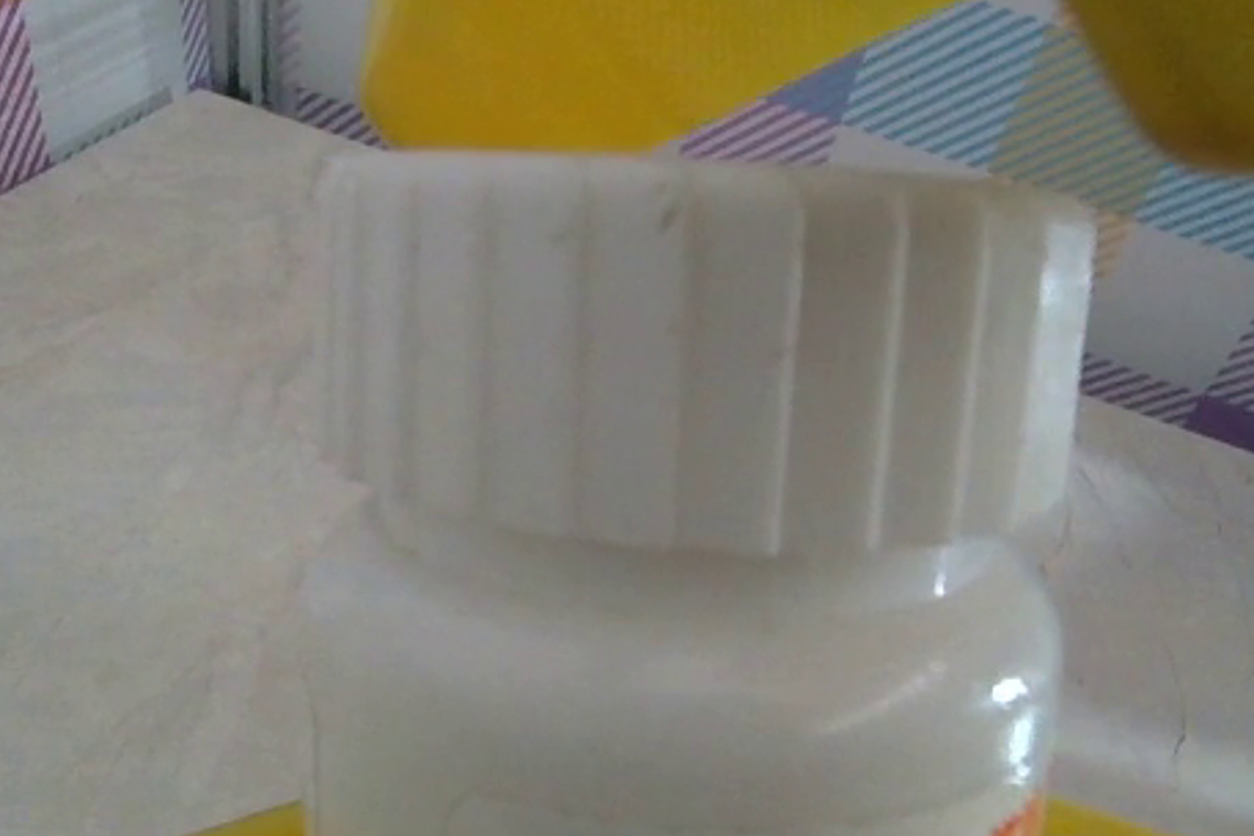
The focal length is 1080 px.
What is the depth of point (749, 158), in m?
0.656
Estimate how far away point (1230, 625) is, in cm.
47.5
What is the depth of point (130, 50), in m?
0.616
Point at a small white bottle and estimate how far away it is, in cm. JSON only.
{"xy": [686, 644], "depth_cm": 4.4}
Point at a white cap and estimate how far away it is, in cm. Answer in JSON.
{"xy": [655, 356], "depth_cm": 4.2}
